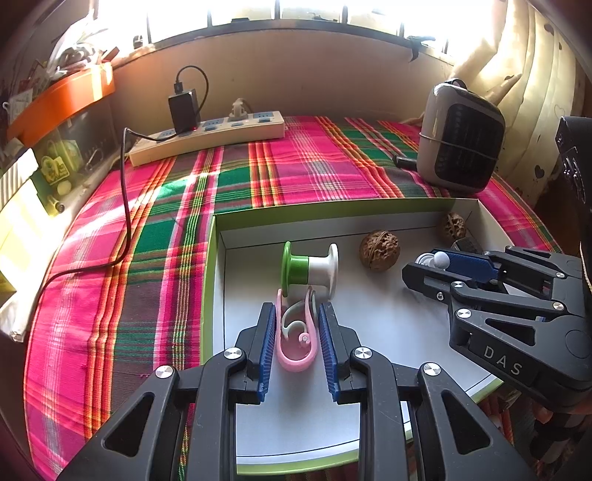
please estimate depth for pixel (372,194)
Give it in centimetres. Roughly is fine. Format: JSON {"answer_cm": 22}
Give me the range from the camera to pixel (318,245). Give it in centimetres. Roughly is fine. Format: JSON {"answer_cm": 17}
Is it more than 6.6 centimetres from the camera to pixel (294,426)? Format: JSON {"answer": true}
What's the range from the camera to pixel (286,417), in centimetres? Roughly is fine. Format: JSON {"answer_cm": 10}
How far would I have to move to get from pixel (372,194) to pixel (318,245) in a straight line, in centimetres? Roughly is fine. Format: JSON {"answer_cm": 10}
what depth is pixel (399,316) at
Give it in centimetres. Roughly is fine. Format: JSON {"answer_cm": 14}
